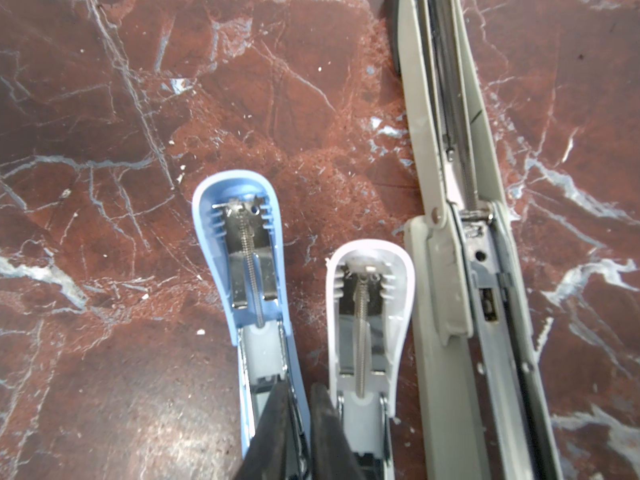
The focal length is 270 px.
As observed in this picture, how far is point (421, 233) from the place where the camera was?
12.1cm

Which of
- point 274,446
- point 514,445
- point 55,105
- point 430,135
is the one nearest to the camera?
point 274,446

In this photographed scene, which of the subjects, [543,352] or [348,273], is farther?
[543,352]

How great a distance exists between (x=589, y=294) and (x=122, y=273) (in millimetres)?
209

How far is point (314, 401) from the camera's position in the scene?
8.2cm

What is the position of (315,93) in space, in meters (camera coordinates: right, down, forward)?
(-0.003, -0.073, 0.146)

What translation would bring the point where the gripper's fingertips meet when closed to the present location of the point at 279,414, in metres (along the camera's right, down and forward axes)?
(-0.002, -0.005, -0.018)

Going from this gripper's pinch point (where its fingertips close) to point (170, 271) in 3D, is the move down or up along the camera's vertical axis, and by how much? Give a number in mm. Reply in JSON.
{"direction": "up", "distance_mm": 37}

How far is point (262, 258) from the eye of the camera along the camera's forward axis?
97 millimetres

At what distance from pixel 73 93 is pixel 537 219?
0.248 m

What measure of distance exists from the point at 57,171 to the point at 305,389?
161mm

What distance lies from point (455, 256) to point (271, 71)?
5.04 inches

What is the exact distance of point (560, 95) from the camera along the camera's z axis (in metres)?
0.151

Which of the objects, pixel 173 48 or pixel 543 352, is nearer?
pixel 543 352

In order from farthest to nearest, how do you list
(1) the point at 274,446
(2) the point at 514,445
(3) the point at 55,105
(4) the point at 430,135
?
(3) the point at 55,105, (4) the point at 430,135, (2) the point at 514,445, (1) the point at 274,446

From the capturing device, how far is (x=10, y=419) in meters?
0.103

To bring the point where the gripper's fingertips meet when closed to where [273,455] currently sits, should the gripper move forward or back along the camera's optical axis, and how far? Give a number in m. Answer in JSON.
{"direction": "back", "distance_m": 0.032}

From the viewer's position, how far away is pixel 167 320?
11.6 centimetres

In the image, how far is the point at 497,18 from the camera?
161 mm

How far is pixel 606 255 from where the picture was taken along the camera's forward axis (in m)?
0.133

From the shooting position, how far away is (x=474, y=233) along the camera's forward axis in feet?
0.340

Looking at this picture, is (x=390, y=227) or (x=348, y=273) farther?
(x=390, y=227)

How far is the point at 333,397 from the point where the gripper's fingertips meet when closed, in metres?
0.015

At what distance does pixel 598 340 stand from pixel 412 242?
0.278 feet

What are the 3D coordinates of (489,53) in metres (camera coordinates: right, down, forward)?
(0.090, -0.094, 0.156)

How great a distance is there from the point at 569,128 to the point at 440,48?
8.0 cm

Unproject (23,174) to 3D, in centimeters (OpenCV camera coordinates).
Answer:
(-15.6, -3.2, 12.8)
